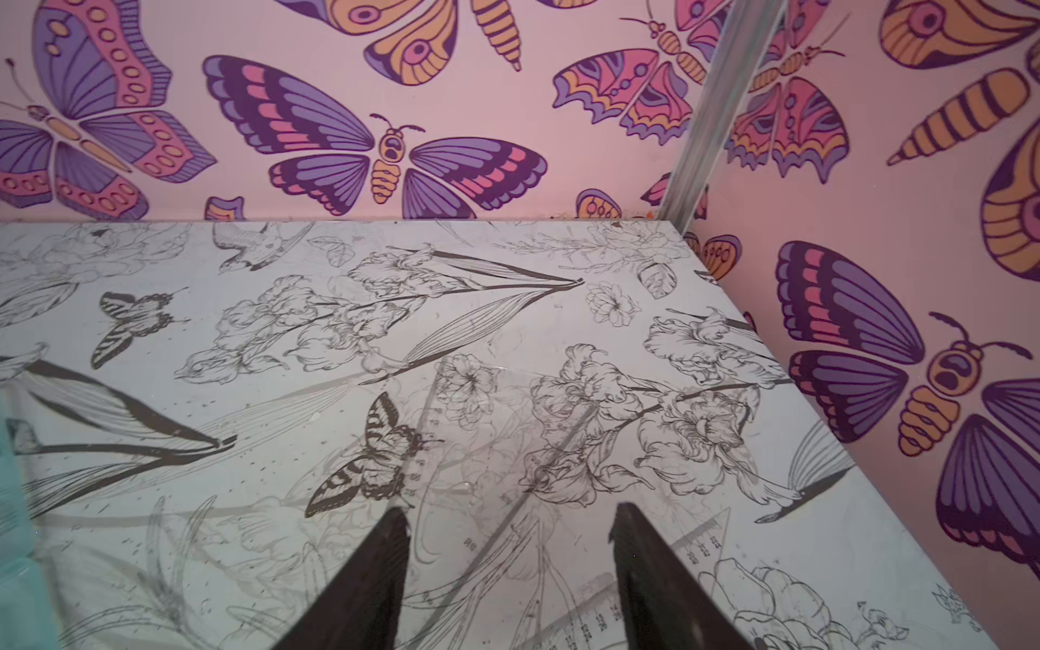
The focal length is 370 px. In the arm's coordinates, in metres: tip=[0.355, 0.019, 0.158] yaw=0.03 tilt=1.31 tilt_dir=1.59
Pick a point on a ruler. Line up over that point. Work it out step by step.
Ruler: at (590, 628)
Spot straight below the gripper: (496, 646)
Offset right in the picture ≈ 0.051 m
Offset up in the picture ≈ 0.007 m
Picture right, in the arm's axes = (cos(yaw), sin(yaw)) = (cos(0.03), sin(0.03)) = (1.000, 0.030)
Picture up, in the arm's axes = (-sin(yaw), cos(yaw)) = (-0.030, 1.000)
Move = offset right × picture right + offset up × picture up = 0.051 × (1.000, 0.030) + 0.007 × (-0.030, 1.000) = (0.051, 0.009) m
Goal = tip + move = (0.355, 0.019) + (0.051, 0.009) = (0.406, 0.028) m
Length of the move = √(0.051² + 0.009²) = 0.052 m
Lined up before the move (within 0.02 m)? 0.052 ≥ 0.02, so no
